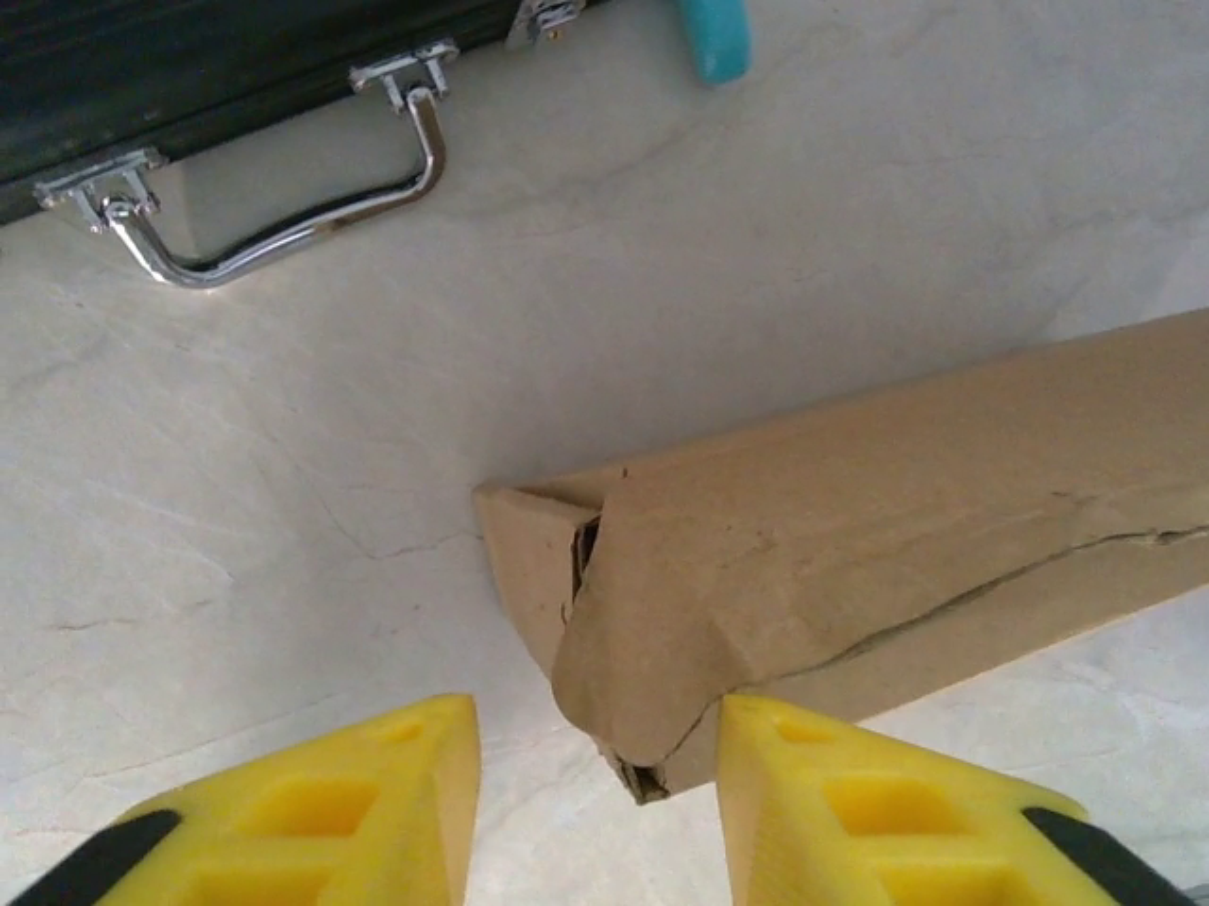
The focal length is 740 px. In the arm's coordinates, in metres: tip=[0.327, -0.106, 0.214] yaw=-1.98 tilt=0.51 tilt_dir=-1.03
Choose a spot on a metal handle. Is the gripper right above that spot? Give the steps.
Metal handle: at (119, 212)
Spot straight below the gripper: (436, 526)
Gap right in the image ≈ -0.093 m
Gap up in the image ≈ 0.100 m
Image right, in the arm's axes = (cos(yaw), sin(yaw)) = (cos(-1.98), sin(-1.98)) = (-0.398, -0.917)
Image up, in the arm's axes = (-sin(yaw), cos(yaw)) = (0.917, -0.398)
Move = gap right * image right + gap up * image up = -0.093 * (-0.398, -0.917) + 0.100 * (0.917, -0.398) = (0.129, 0.045) m
Target = tip + move = (0.327, -0.106) + (0.129, 0.045) = (0.456, -0.061) m
Length of the move = sqrt(0.129^2 + 0.045^2) = 0.137 m
Lined up (within 0.02 m)? 0.137 >= 0.02, so no
